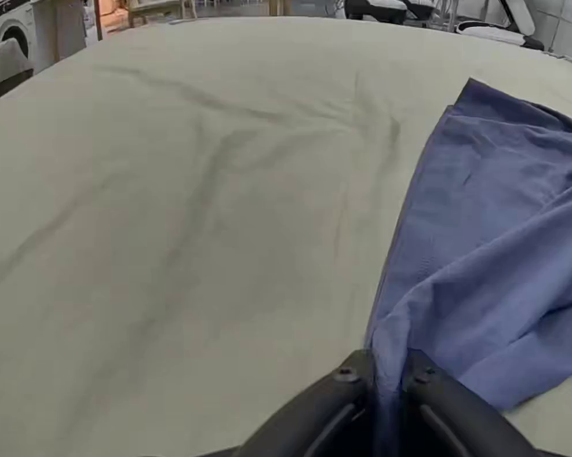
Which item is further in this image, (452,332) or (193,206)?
(193,206)

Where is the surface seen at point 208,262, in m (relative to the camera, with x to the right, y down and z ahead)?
(-0.042, 0.018, 0.175)

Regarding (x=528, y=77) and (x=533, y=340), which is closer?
(x=533, y=340)

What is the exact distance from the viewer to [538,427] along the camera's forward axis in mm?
89

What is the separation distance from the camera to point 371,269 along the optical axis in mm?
155

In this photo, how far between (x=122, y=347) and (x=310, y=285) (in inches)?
3.77

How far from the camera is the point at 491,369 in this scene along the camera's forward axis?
10.5 cm

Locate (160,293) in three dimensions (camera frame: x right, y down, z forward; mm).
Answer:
(-65, 32, 162)

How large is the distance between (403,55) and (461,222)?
45.6 cm

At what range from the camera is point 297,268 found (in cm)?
16.6

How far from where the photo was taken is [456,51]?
22.24 inches

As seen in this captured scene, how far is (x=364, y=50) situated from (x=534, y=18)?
3.494 meters

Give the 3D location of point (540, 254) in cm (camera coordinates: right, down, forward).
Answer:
(12.4, 1.5, 12.9)

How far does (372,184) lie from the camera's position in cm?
21.2

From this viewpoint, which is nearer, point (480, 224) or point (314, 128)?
point (480, 224)

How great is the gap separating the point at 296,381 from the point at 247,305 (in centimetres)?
4.3

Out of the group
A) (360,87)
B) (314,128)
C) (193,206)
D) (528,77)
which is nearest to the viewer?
(193,206)

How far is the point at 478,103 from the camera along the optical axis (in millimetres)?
281

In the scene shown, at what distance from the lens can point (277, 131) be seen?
0.277 meters

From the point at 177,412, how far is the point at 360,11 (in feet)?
12.419

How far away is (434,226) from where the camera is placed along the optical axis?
6.49 inches

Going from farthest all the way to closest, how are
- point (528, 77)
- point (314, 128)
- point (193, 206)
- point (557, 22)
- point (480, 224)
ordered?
point (557, 22) > point (528, 77) > point (314, 128) > point (193, 206) > point (480, 224)

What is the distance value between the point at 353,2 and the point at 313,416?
3.826m
